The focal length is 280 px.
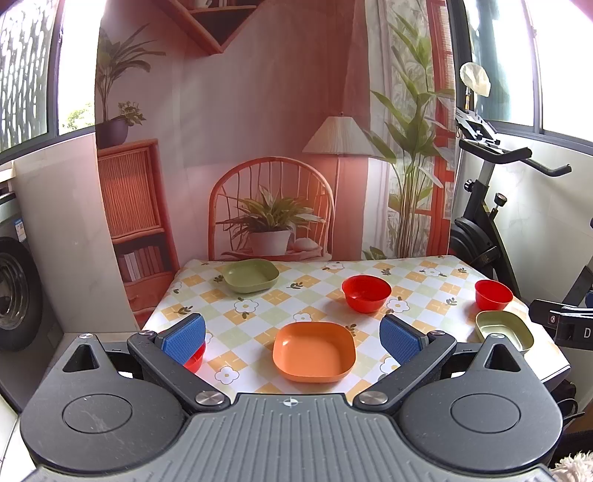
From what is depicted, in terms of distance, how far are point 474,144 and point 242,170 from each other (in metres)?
0.781

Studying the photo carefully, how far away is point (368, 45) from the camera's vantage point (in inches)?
28.12

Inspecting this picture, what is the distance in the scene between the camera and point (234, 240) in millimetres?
930

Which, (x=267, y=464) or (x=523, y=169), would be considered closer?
(x=267, y=464)

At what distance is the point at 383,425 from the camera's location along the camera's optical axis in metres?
0.049

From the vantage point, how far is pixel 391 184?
3.057ft

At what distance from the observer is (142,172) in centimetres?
74.8

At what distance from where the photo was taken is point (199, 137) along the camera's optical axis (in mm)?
747

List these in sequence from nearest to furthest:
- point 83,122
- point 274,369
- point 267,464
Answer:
point 267,464 → point 274,369 → point 83,122

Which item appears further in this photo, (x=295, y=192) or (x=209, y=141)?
(x=295, y=192)

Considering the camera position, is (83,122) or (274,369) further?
(83,122)

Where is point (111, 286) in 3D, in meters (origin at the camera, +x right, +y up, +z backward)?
(-0.906, -0.182, -1.164)

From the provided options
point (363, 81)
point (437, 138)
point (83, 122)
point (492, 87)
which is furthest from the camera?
point (492, 87)

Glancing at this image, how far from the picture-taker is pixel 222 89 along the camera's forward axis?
0.703 metres

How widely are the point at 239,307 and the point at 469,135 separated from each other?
1.026 metres

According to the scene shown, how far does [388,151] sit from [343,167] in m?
0.182

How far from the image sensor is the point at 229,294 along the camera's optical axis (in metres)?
0.695

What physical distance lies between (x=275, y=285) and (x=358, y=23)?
2.943 feet

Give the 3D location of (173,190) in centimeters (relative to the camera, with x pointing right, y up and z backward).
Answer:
(-37.4, 18.7, -80.0)

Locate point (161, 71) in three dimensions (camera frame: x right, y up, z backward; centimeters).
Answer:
(-39.2, 53.7, -63.4)

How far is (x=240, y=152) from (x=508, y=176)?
122.9 cm

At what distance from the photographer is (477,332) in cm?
49.5

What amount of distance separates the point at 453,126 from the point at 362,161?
43.5 cm
